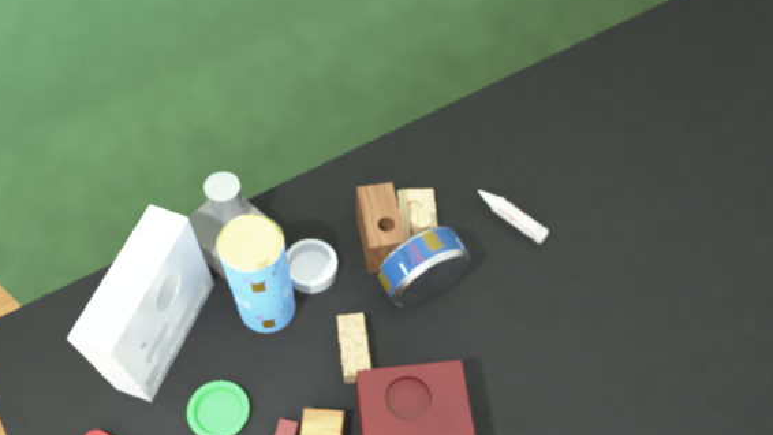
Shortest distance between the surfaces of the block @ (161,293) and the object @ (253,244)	3.4 cm
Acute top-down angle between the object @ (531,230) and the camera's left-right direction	41°
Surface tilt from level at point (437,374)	0°
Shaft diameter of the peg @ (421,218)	1.9 cm
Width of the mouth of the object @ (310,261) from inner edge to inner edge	4.3 cm
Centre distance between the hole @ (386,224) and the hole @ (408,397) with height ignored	17.5 cm
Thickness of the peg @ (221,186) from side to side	3.2 cm
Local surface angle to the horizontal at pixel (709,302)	0°
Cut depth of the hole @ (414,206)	0.6 cm
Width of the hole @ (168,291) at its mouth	3.7 cm
